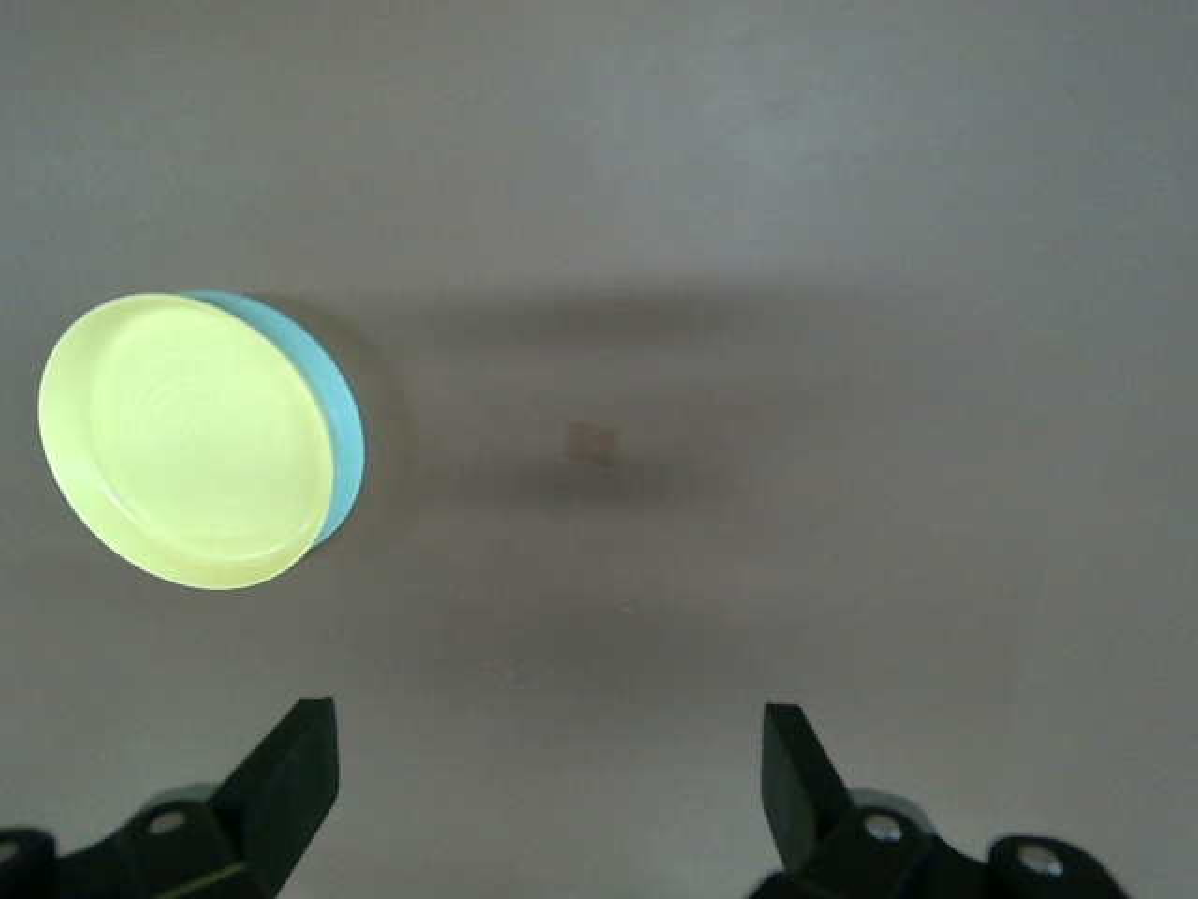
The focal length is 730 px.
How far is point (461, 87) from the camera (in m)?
0.394
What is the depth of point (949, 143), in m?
0.377
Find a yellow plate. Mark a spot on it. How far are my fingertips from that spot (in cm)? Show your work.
Where the fingertips would meet: at (556, 716), depth ≈ 16.4 cm
Yellow plate: at (184, 435), depth ≈ 45.5 cm
Ahead = object depth - fingertip depth = 45.5 - 16.4 = 29.1 cm
Right of the fingertips ≈ -25.4 cm
Down from the fingertips ≈ -7.0 cm
Straight-line distance = sqrt(ahead^2 + right^2 + down^2) = sqrt(29.1^2 + (-25.4)^2 + (-7.0)^2) = 39.3 cm
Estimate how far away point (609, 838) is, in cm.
53.9
